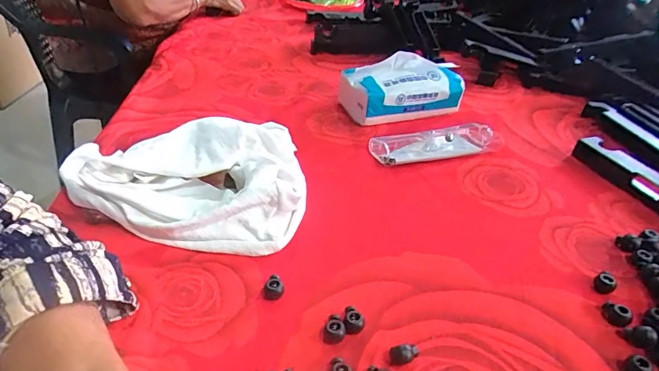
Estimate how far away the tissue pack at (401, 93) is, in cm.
57.6
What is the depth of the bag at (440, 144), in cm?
50.1
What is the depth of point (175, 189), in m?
0.371
